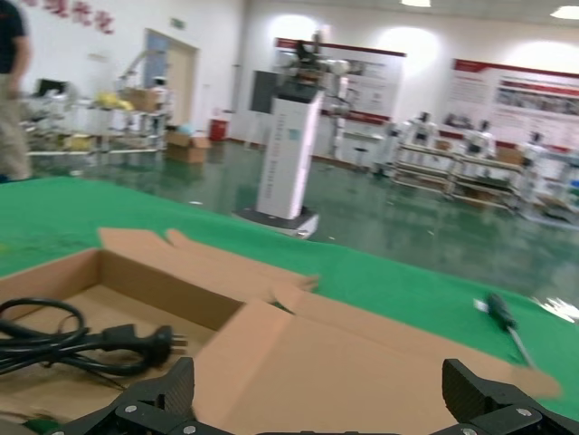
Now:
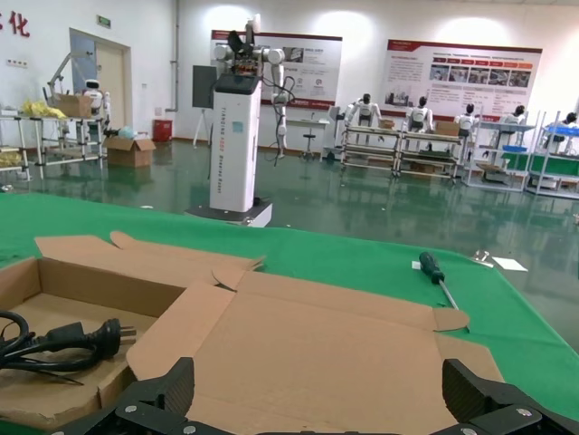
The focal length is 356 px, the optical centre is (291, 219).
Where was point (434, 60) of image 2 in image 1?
[502, 83]
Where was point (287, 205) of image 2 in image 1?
[331, 216]
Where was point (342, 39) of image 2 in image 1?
[406, 55]
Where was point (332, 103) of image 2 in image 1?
[388, 119]
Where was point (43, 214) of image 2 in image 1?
[106, 202]
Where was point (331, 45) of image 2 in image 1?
[394, 61]
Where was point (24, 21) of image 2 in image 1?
[110, 19]
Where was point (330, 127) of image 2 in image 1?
[383, 142]
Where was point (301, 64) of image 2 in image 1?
[361, 77]
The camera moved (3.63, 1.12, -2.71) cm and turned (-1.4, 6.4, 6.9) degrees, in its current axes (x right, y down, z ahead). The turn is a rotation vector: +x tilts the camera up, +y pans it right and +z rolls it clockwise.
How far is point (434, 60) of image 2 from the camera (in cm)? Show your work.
Match in image 1: (502, 83)
Lens distortion: small
Without the rotation = (502, 83) rotated by (1.4, -6.4, -6.9) degrees = (436, 60)
Parallax in x = 436 - 434 = 2 px, too small to triangulate
Depth ≈ 620.3 cm
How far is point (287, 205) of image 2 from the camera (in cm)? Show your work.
Match in image 1: (331, 216)
Lens distortion: small
Without the rotation = (331, 216) rotated by (1.4, -6.4, -6.9) degrees = (290, 205)
Parallax in x = 290 - 287 = 3 px, too small to triangulate
Depth ≈ 391.2 cm
